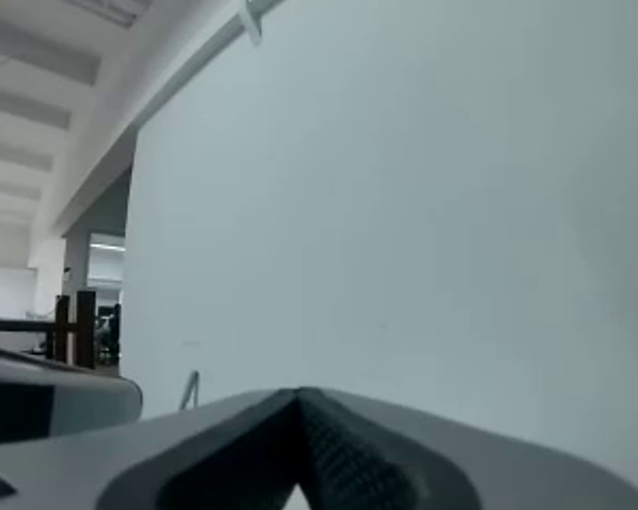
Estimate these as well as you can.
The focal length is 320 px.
Find the distance between the spot at (x=241, y=115) and the camera. In mm, please. Leave out the unit. 893
Is the camera closer to the spot at (x=160, y=296) than to the spot at (x=58, y=179)? Reply YES or NO. YES
The spot at (x=111, y=26) or the spot at (x=143, y=353), which one's closer? spot at (x=143, y=353)
Find the distance between the spot at (x=143, y=353) and the spot at (x=111, y=26). In mm, please. Leave out the unit. 2856
Range to the spot at (x=203, y=137) in mm? Leave out the unit. 1033
Say the depth of the spot at (x=45, y=230). In mm, please. Leave out the unit. 3877
How far is the spot at (x=203, y=137) located from the spot at (x=58, y=179) in mm? Leave out the unit. 3898
